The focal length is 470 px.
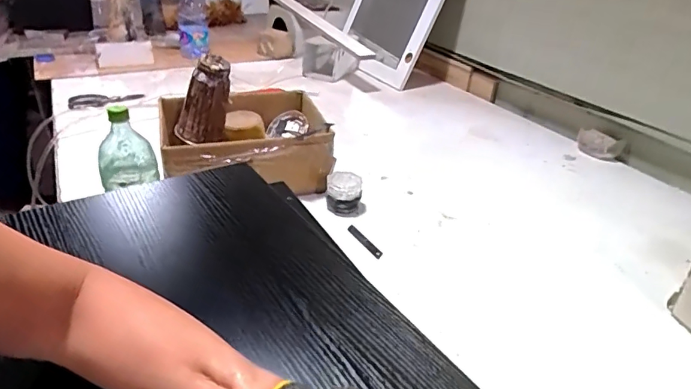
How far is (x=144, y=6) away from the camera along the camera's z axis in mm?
2094

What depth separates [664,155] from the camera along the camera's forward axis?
1124 mm

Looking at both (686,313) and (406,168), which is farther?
(406,168)

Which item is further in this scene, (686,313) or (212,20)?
(212,20)

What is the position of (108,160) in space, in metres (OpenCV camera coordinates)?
(-0.380, -0.054, 0.759)

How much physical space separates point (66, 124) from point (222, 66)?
68.7 centimetres

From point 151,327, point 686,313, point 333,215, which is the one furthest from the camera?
point 333,215

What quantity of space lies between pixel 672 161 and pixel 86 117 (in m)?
1.50

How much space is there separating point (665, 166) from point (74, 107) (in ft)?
4.99

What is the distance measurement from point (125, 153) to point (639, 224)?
0.94 metres

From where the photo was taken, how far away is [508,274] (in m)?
0.88

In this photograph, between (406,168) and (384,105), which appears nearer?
(406,168)

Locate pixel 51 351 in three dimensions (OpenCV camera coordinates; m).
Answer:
(-0.202, 0.108, 0.325)

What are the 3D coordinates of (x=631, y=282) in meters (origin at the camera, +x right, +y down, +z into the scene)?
(0.458, 0.141, 0.758)

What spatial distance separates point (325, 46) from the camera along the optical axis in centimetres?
175.0

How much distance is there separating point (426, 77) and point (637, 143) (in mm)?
976

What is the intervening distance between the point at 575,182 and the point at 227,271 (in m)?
0.78

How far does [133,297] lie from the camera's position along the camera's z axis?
0.35 metres

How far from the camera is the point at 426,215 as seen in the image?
93.4 centimetres

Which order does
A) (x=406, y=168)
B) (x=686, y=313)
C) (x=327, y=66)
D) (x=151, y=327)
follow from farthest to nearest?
(x=327, y=66), (x=406, y=168), (x=686, y=313), (x=151, y=327)

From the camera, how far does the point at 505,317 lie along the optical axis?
85.6 centimetres

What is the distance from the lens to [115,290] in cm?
35.6

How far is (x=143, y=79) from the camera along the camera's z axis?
1.59 m
